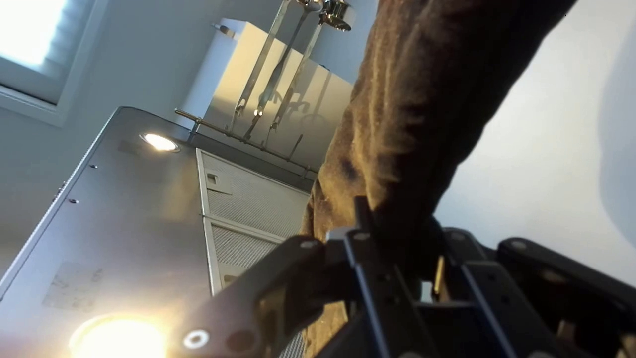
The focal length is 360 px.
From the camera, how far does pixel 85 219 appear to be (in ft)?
1.107

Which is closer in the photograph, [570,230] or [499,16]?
[499,16]

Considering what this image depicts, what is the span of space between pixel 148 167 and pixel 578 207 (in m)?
0.538

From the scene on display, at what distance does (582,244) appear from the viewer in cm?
39.5

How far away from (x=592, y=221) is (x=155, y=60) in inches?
52.16

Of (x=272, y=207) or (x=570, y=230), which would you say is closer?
(x=570, y=230)

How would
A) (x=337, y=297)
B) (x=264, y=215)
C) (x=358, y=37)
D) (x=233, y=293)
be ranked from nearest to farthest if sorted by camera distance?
(x=233, y=293), (x=337, y=297), (x=264, y=215), (x=358, y=37)

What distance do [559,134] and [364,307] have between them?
0.470m

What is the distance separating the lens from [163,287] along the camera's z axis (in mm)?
308

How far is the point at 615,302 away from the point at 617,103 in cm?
42.7

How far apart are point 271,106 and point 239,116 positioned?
0.075 meters

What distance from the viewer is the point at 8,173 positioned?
4.212 ft

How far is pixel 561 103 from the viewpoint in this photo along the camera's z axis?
1.517 ft

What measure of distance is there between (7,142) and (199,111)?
2.741 feet

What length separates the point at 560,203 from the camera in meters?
0.426

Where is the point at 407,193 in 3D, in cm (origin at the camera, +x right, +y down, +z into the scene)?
(3.0, 0.5, 12.9)

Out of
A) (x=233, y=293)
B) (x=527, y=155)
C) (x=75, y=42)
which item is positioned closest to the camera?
(x=233, y=293)

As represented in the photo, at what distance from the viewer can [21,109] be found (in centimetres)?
120.3

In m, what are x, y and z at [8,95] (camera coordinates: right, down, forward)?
(-1.017, -0.278, 1.189)

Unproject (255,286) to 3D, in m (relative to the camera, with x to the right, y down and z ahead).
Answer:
(-0.018, 0.028, 0.098)

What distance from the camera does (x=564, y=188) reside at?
0.427 metres

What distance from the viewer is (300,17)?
2.454 ft

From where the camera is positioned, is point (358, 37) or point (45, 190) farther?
point (45, 190)
